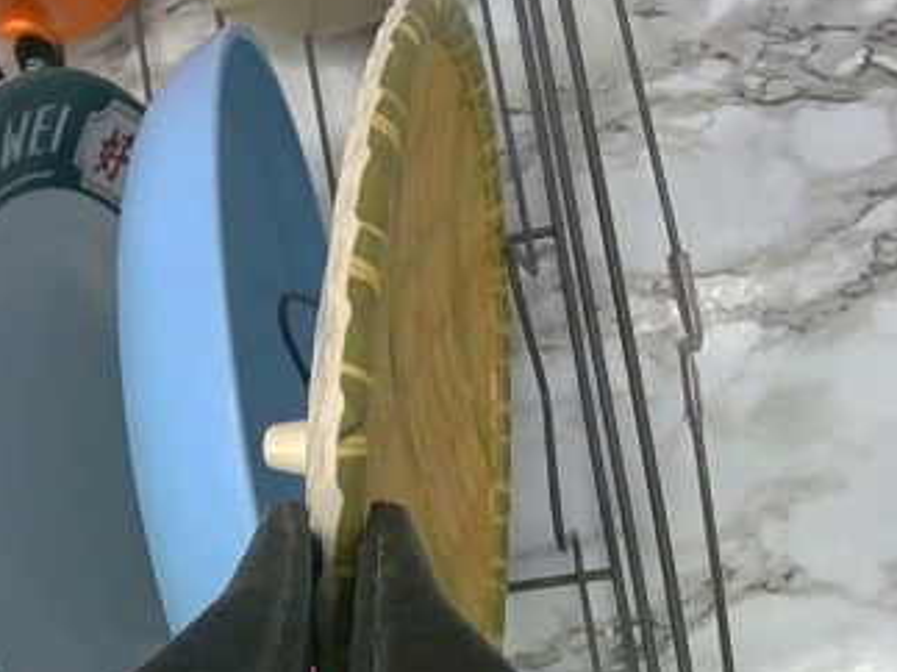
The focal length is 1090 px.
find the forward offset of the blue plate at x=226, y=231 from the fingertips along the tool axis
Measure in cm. ~6.3 cm
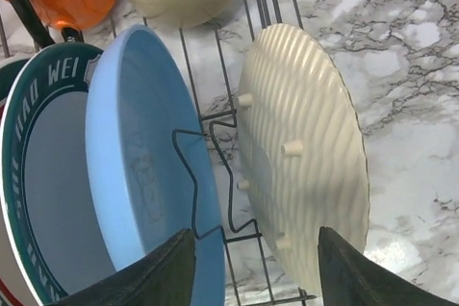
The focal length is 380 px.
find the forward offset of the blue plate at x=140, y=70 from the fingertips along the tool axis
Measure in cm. ~11.5 cm
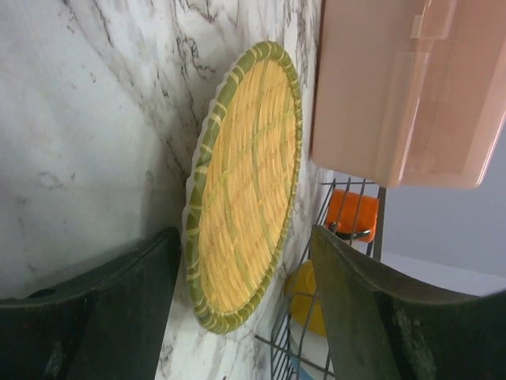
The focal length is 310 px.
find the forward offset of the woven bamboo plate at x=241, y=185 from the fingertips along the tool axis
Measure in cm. ~5.3 cm
